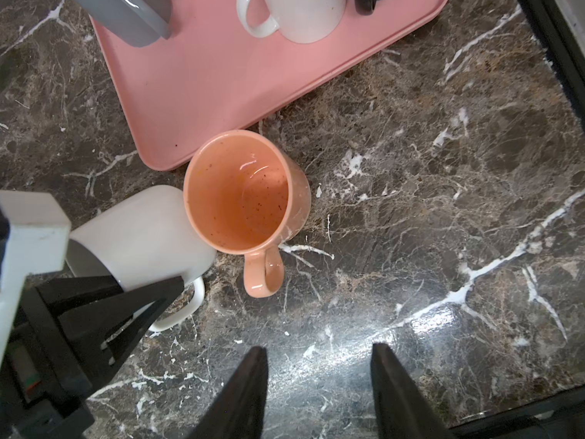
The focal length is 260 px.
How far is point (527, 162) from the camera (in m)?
0.25
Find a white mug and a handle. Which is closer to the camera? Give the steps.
White mug: pixel (306, 5), depth ≈ 23.9 cm
Handle: pixel (262, 270), depth ≈ 19.9 cm
Compare the depths: 19.9 < 23.9
Closer: handle
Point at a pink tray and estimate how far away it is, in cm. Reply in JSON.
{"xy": [198, 85], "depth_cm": 30.6}
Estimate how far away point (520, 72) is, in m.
0.25
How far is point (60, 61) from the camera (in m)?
0.34
